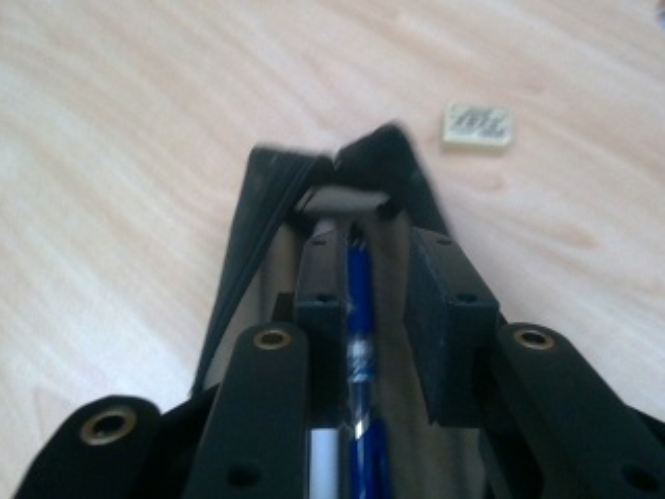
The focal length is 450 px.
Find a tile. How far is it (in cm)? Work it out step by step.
Location: (479, 123)
Endpoints: (441, 127), (512, 127)
Apparent span = 512 - 441 = 71 px
True span ≈ 3.5 cm
Distance from the camera = focal length · true span / apparent span = 450 · 3.5 / 71 = 22.2 cm
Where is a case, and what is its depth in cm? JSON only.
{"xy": [250, 238], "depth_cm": 15.1}
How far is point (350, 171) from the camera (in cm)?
18.1
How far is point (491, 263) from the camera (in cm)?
21.3
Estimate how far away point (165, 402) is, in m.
0.201
